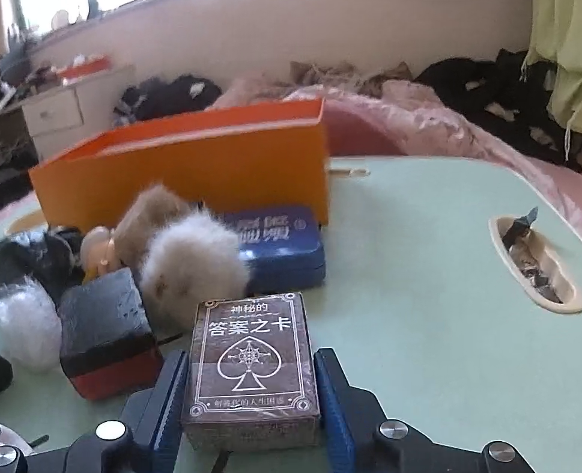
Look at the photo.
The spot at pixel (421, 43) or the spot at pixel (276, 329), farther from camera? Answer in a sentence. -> Of the spot at pixel (421, 43) and the spot at pixel (276, 329), the one with the larger depth is the spot at pixel (421, 43).
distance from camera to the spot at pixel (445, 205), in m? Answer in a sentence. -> Looking through the camera, the spot at pixel (445, 205) is about 0.255 m away.
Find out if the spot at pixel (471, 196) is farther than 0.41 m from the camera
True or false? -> false
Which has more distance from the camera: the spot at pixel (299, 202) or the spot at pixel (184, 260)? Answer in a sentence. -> Of the spot at pixel (184, 260) and the spot at pixel (299, 202), the camera is farther from the spot at pixel (299, 202).
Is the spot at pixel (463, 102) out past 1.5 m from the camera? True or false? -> false
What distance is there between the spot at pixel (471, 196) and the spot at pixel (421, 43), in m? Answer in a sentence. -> Going straight from the spot at pixel (471, 196) to the spot at pixel (421, 43) covers 1.239 m.
